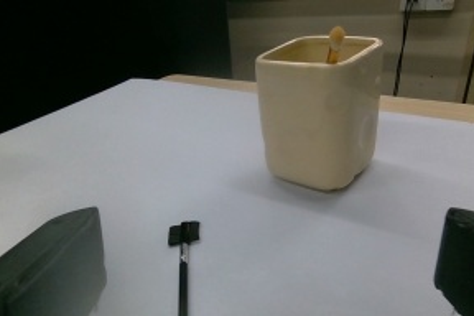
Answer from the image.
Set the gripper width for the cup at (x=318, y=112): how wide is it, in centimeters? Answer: Just about 9.5 cm.
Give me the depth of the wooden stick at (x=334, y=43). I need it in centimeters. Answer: About 22.9 cm.
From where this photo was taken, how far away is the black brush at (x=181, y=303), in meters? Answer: That's 0.230 m.
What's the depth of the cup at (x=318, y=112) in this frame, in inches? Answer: Looks like 10.4 in.
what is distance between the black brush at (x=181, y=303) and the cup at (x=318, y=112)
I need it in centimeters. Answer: roughly 16.6 cm
